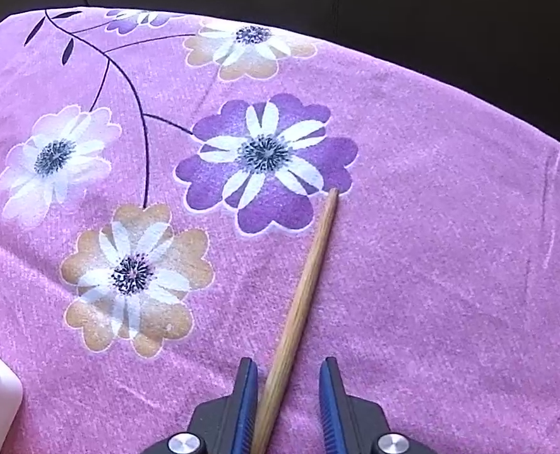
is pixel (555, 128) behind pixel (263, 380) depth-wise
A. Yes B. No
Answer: A
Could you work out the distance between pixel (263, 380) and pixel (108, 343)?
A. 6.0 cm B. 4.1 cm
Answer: A
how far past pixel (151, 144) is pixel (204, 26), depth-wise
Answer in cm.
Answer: 3.6 cm
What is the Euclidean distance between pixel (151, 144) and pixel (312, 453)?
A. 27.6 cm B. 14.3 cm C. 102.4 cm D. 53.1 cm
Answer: B
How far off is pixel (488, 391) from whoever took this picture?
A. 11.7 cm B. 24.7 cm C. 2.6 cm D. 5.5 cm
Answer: A
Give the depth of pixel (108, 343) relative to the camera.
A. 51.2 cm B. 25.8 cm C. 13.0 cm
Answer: C
